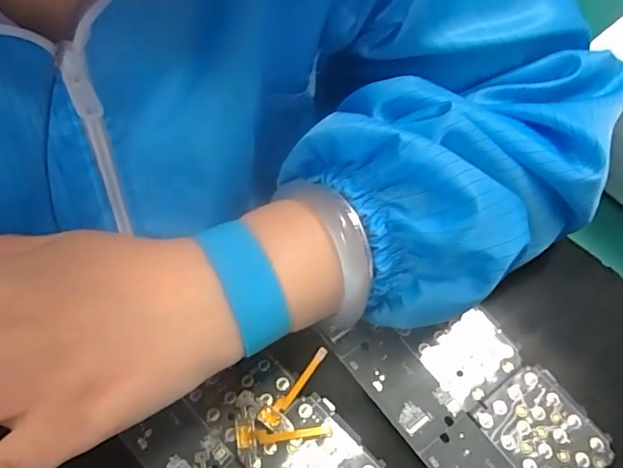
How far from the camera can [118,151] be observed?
0.770ft

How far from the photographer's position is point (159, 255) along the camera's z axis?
0.190 meters

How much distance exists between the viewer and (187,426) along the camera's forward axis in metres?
0.244

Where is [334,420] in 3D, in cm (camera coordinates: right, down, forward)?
(1.1, 8.9, 24.8)

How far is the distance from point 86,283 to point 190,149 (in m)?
0.082

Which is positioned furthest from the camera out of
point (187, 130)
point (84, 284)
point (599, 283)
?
point (599, 283)

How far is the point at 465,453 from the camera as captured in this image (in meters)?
0.245

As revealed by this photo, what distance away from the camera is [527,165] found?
0.234 meters

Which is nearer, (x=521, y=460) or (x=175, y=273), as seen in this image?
(x=175, y=273)

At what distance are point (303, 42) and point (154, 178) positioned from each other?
0.297ft

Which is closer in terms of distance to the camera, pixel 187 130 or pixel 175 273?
pixel 175 273

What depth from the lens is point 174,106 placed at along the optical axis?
0.735 feet

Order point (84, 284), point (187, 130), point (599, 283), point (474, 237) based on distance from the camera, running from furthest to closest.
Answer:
point (599, 283)
point (187, 130)
point (474, 237)
point (84, 284)

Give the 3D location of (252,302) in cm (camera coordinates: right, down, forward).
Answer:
(-2.4, 2.7, 20.7)

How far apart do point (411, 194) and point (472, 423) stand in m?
0.116

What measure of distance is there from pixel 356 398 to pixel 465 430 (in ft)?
0.174

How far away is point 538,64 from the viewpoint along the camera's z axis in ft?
0.839

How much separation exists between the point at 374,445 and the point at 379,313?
2.41 inches

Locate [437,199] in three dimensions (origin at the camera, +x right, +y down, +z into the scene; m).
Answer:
(0.050, -0.014, 0.210)

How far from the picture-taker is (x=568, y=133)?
9.26 inches

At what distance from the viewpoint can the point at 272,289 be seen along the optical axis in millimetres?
203

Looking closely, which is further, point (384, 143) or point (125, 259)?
point (384, 143)

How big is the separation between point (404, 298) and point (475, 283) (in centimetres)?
3.0
